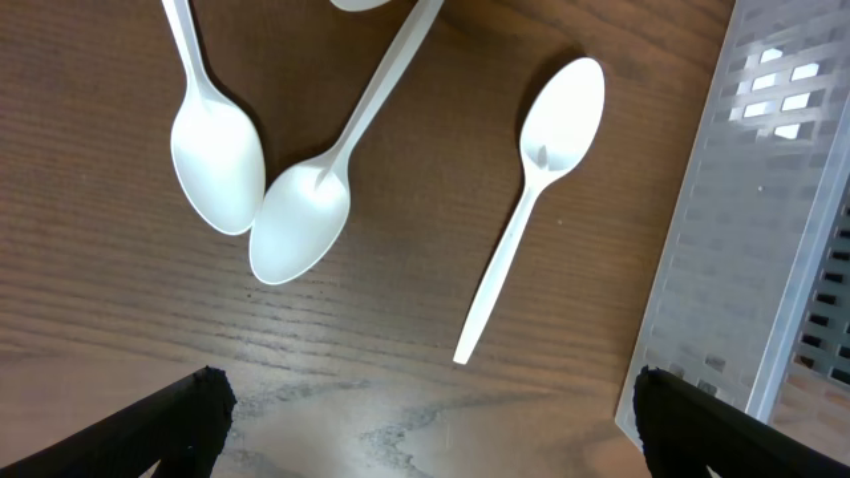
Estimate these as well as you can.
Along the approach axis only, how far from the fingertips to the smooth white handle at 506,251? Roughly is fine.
It's 5 in.
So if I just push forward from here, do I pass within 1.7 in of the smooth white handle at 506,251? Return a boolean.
false
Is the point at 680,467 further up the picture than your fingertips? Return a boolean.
False.
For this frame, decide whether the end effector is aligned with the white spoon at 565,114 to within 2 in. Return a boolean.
false
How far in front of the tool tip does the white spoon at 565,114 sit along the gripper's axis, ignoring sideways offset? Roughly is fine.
6 in or so.
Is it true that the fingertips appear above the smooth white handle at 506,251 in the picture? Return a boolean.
False.
